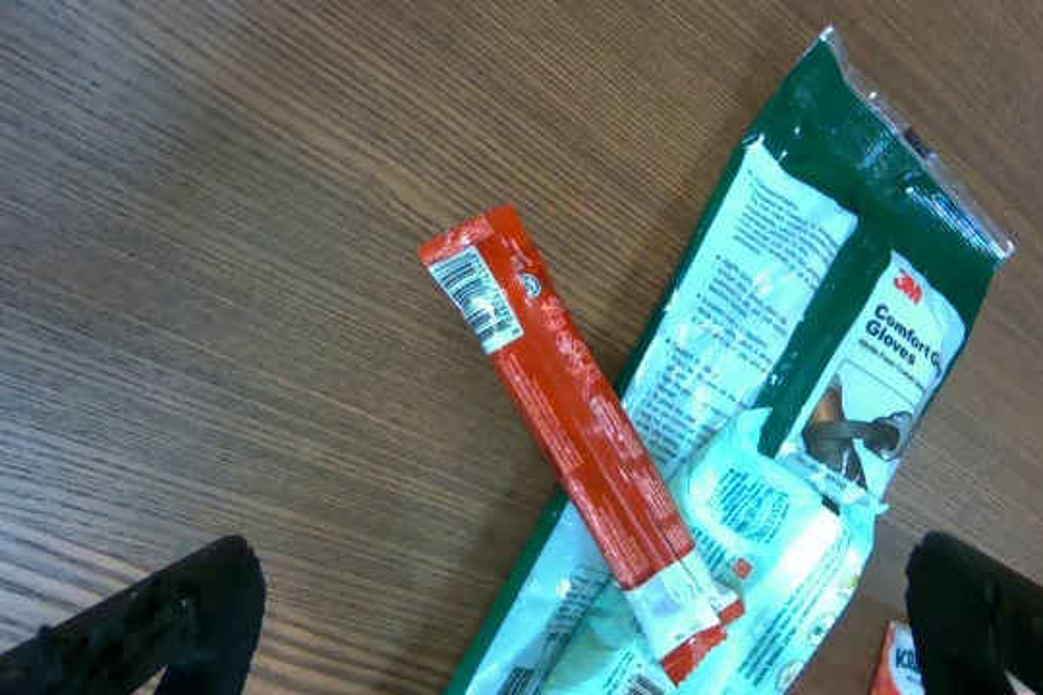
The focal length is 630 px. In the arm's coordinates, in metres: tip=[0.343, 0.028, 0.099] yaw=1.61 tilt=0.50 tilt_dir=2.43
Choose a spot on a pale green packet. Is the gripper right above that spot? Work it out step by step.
Pale green packet: pixel (843, 219)
Where the gripper would land: (460, 420)
Error right in the image ~ 0.140 m
Error up in the image ~ 0.070 m
Image right, in the arm's axes = (cos(yaw), sin(yaw)) = (cos(1.61), sin(1.61)) = (-0.039, 0.999)
Image up, in the arm's axes = (-sin(yaw), cos(yaw)) = (-0.999, -0.039)
Move = error right * image right + error up * image up = 0.140 * (-0.039, 0.999) + 0.070 * (-0.999, -0.039) = (-0.075, 0.137) m
Target = tip + move = (0.343, 0.028) + (-0.075, 0.137) = (0.268, 0.165) m
Length of the move = sqrt((-0.075)**2 + 0.137**2) = 0.156 m
Lined up (within 0.02 m)? 0.156 >= 0.02, so no
